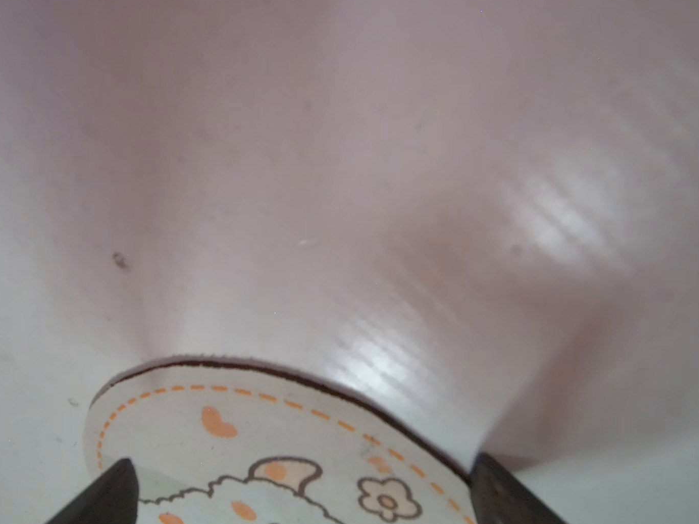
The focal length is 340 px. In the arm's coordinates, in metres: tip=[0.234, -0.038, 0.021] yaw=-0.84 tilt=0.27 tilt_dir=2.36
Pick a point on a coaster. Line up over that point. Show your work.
Coaster: at (290, 491)
Where the gripper would land: (322, 443)
Error right in the picture ≈ -0.011 m
Error up in the picture ≈ -0.028 m
Picture right, in the arm's axes = (cos(yaw), sin(yaw)) = (cos(-0.84), sin(-0.84)) = (0.667, -0.745)
Picture up, in the arm's axes = (-sin(yaw), cos(yaw)) = (0.745, 0.667)
Move = error right × picture right + error up × picture up = -0.011 × (0.667, -0.745) + (-0.028) × (0.745, 0.667) = (-0.028, -0.010) m
Goal = tip + move = (0.234, -0.038) + (-0.028, -0.010) = (0.206, -0.048) m
Length of the move = √((-0.028)² + (-0.010)²) = 0.030 m
Lined up before the move (within 0.02 m)? 0.030 ≥ 0.02, so no
